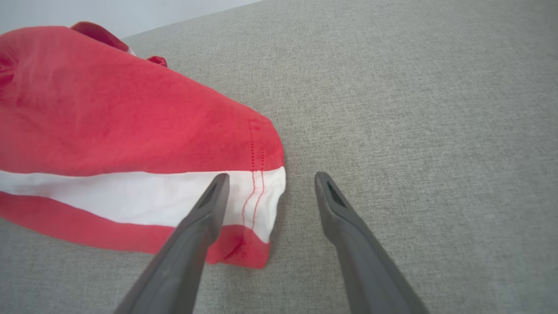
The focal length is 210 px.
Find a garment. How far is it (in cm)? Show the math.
Position in the image: (108, 126)
Endpoints: (123, 250), (150, 58)
Span in the image = sqrt((150 - 123)^2 + (250 - 58)^2) = 194 px
Real span: about 12.3 cm
Depth = focal length * real span / span in the image = 210 * 12.3 / 194 = 13.3 cm
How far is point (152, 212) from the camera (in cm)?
12.7
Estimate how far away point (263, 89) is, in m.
0.171
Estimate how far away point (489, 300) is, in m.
0.088
